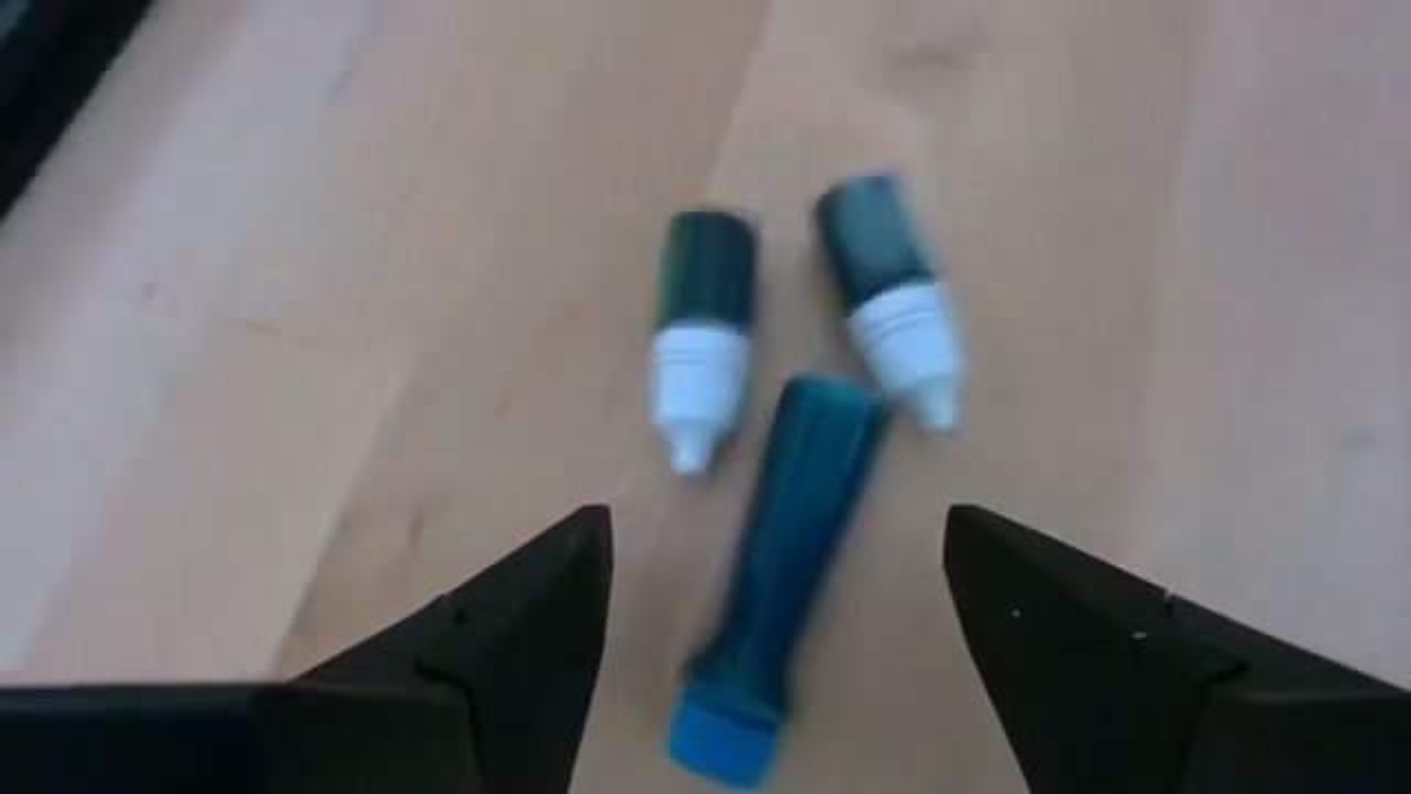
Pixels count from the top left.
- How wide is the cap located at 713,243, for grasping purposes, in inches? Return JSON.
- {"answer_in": 0.7}
